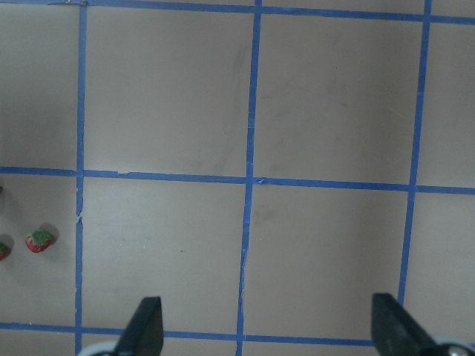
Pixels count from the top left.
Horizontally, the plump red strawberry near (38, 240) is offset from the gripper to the left.
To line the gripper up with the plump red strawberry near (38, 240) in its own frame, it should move 0.294 meters left and 0.061 meters down.
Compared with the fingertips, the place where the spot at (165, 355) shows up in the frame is lower.
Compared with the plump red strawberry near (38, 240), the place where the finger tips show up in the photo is lower.
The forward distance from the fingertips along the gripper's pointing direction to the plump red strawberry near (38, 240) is 0.311 meters.
